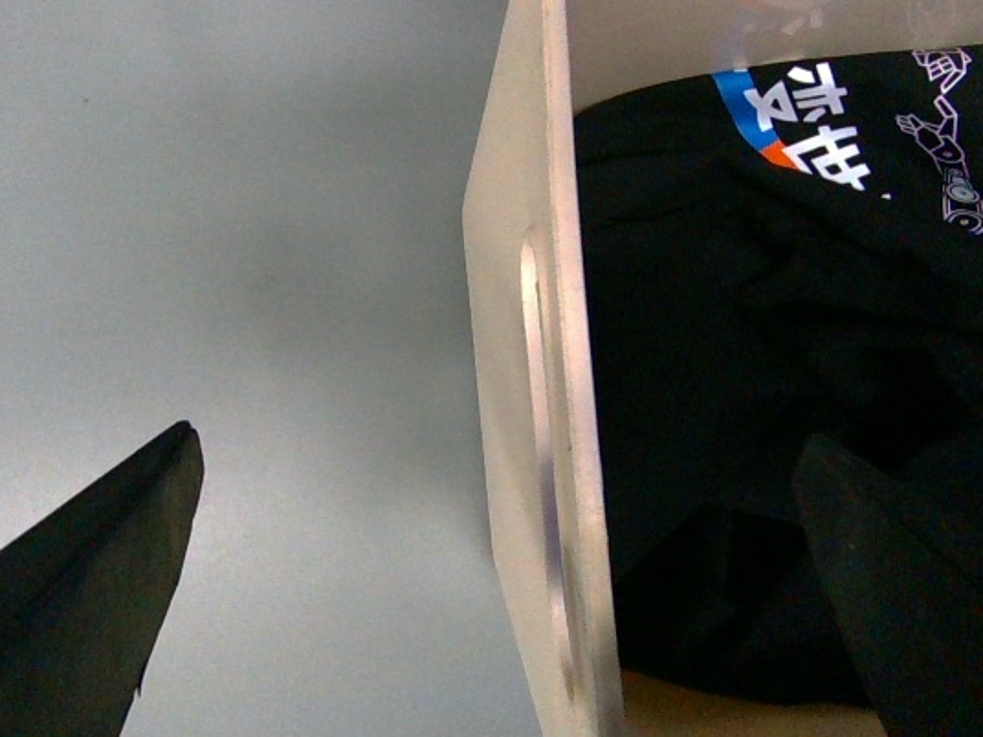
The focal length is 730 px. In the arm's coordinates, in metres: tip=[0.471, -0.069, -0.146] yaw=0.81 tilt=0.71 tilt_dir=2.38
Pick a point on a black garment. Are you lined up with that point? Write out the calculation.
Black garment: at (776, 307)
Going straight down, the gripper lands at: (440, 456)
Error right in the image ≈ 0.124 m
Error up in the image ≈ 0.058 m
Image right, in the arm's axes = (cos(yaw), sin(yaw)) = (cos(0.81), sin(0.81)) = (0.689, 0.724)
Image up, in the arm's axes = (-sin(yaw), cos(yaw)) = (-0.724, 0.689)
Move = error right × image right + error up × image up = 0.124 × (0.689, 0.724) + 0.058 × (-0.724, 0.689) = (0.043, 0.130) m
Target = tip + move = (0.471, -0.069) + (0.043, 0.130) = (0.514, 0.061) m
Distance to move = √(0.043² + 0.130²) = 0.137 m
Lined up (within 0.02 m)? 0.137 ≥ 0.02, so no
